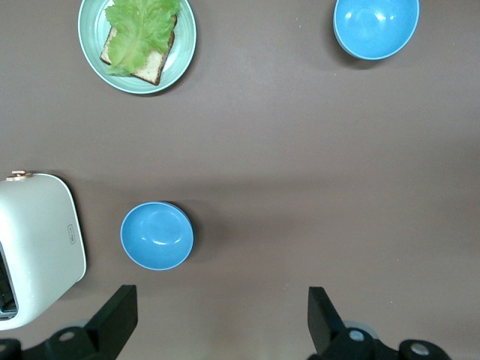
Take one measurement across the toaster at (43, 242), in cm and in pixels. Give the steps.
Physical span ≈ 24.4 cm
Opposite edges: (43, 173), (43, 311)
Span in pixels = 311 - 173 = 138 px
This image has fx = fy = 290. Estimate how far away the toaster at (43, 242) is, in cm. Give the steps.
Depth = focal length * physical span / span in pixels = 290 * 24.4 / 138 = 51.3 cm
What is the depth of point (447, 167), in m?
0.56
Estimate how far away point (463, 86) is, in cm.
52.4
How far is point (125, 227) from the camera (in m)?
0.54
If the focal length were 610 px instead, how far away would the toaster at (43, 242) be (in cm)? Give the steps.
Depth = focal length * physical span / span in pixels = 610 * 24.4 / 138 = 107.9 cm
